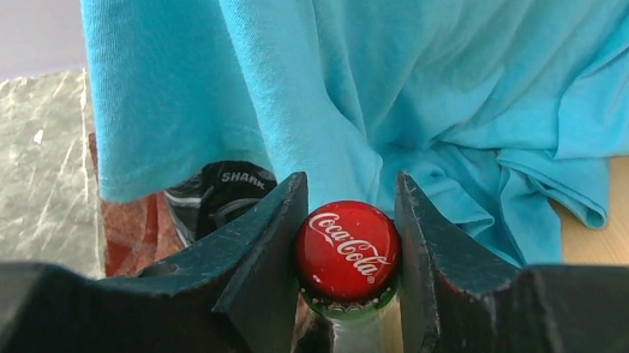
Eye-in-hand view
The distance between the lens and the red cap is 11.8 cm.
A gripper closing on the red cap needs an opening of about 2.6 cm.
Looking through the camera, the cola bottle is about 11.2 cm away.
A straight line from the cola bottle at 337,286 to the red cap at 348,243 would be 1.1 cm long.
